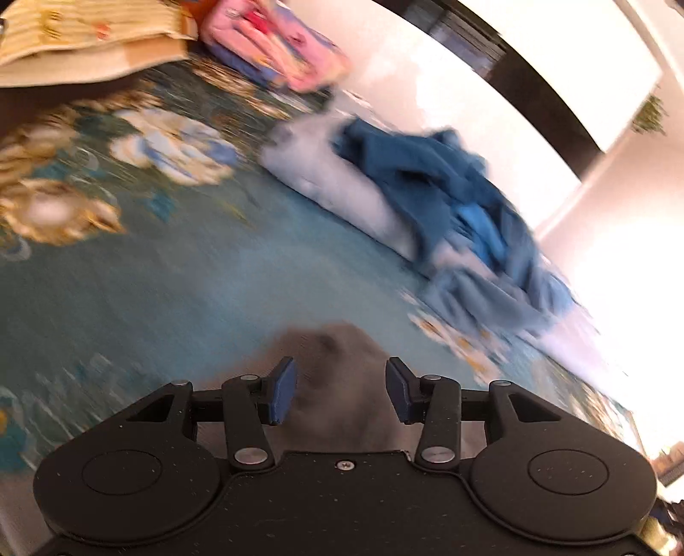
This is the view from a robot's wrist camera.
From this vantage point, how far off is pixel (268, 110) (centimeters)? 61.6 centimeters or so.
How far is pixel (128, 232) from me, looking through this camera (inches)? 8.5 inches.
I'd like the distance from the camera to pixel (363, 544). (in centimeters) About 3.8 centimeters.
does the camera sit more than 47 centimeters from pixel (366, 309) No
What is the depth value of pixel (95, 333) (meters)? It's 0.149 meters away.
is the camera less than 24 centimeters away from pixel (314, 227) No
